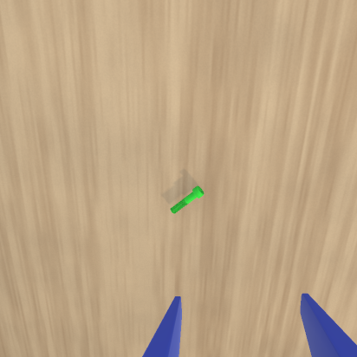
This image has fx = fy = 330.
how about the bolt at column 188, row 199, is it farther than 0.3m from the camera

no

